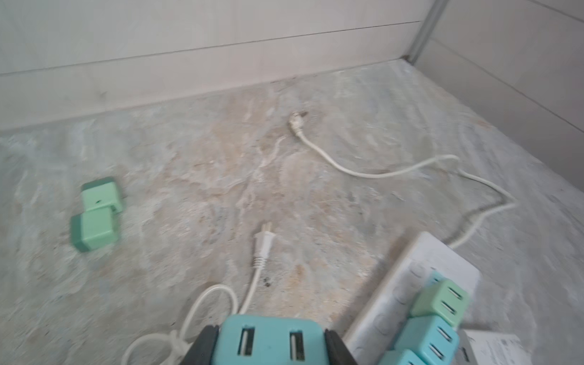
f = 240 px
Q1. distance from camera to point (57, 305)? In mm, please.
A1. About 225 millimetres

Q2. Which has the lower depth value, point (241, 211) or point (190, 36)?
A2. Point (241, 211)

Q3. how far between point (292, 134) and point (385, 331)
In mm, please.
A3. About 315 millimetres

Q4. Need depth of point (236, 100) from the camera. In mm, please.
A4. About 482 millimetres

